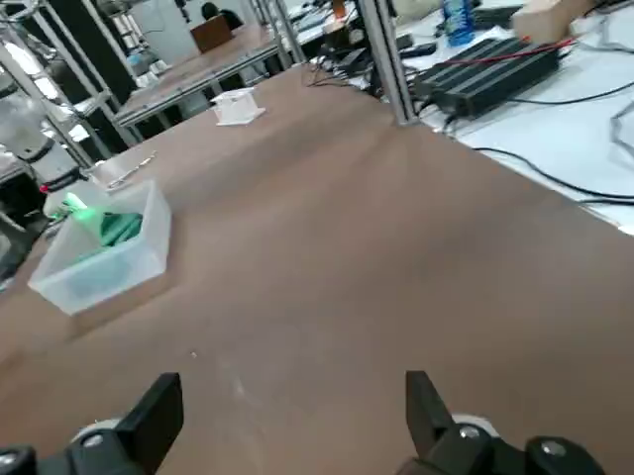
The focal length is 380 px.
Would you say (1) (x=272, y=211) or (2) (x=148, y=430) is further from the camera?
(1) (x=272, y=211)

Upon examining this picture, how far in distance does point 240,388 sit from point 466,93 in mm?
701

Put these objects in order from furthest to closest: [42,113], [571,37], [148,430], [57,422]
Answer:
[42,113] > [571,37] > [57,422] > [148,430]

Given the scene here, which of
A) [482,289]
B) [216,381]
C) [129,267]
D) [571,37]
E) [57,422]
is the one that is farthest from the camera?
[571,37]

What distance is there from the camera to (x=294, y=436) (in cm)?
41.4

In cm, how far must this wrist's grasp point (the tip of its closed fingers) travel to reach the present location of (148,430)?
6.0

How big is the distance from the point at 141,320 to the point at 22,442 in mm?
232

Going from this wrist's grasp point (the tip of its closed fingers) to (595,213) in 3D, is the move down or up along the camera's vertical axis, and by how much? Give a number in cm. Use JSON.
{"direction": "up", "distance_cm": 8.8}

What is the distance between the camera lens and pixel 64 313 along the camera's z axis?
2.722ft

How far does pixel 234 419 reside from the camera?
0.460 m

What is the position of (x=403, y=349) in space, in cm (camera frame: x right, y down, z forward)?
(9.9, 12.9, 44.5)

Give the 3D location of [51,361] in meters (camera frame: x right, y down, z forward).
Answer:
(-0.495, 0.228, 0.704)

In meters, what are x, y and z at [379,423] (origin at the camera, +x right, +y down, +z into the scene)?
(0.063, 0.189, 0.391)

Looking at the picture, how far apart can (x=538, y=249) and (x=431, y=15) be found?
151.4 cm

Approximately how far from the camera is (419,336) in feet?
1.479

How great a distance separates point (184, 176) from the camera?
4.030 ft

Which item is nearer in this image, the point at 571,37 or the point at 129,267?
the point at 129,267

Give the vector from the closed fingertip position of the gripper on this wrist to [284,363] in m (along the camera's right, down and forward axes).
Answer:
(-0.035, 0.107, 0.341)

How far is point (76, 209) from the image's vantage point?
4.000ft

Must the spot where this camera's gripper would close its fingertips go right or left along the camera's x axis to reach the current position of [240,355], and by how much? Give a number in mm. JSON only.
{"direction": "left", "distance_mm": 101}

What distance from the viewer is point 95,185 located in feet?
4.210

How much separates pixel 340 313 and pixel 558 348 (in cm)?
25.6

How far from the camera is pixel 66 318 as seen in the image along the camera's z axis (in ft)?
2.658

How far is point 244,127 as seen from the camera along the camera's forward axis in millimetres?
1406

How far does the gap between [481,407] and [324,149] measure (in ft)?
2.392

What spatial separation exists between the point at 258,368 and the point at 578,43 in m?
1.003
